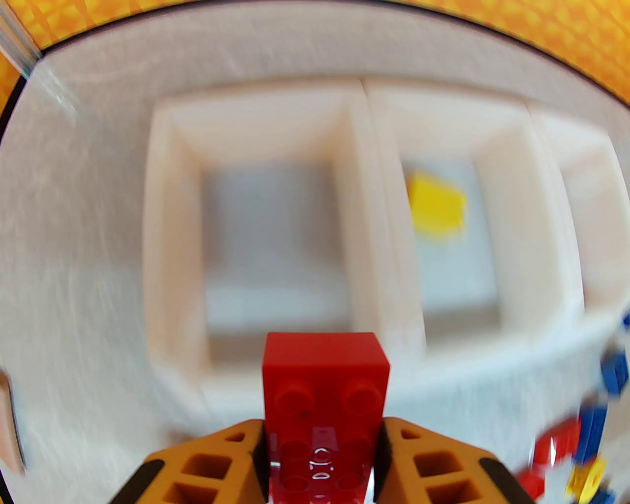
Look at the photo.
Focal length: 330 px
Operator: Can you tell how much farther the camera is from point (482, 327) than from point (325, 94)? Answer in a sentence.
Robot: The depth gap between point (325, 94) and the farther point (482, 327) is 63mm.
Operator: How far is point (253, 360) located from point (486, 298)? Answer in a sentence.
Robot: Measured point to point, point (253, 360) and point (486, 298) are 178mm apart.
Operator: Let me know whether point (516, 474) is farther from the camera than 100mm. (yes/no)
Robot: Yes
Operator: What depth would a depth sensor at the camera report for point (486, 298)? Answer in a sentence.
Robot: Along the camera's viewing axis, point (486, 298) is 228mm out.
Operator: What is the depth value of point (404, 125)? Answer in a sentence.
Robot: The camera is separated from point (404, 125) by 192mm.
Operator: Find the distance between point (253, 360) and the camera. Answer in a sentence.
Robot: Point (253, 360) has a depth from the camera of 214mm.
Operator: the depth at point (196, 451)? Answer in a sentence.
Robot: Seen from the camera, point (196, 451) lies at a depth of 67mm.
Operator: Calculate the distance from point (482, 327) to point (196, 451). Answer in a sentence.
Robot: Point (482, 327) and point (196, 451) sit about 224mm from each other.
